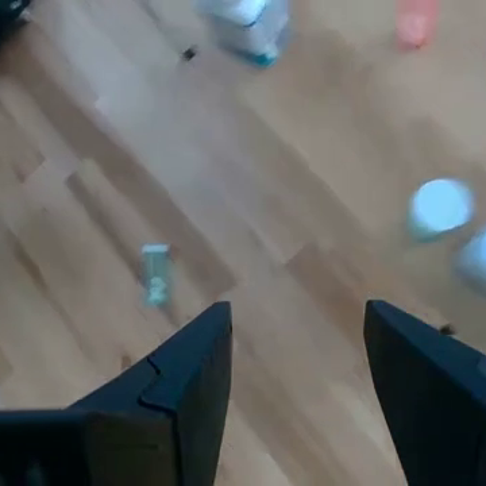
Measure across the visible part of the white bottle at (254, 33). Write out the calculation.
Physical size ≈ 4.8 cm
Edges: (213, 33), (285, 33)
Size in pixels = 285 − 213 = 72 px
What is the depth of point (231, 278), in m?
0.459
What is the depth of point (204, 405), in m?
0.074
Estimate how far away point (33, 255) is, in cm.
51.4
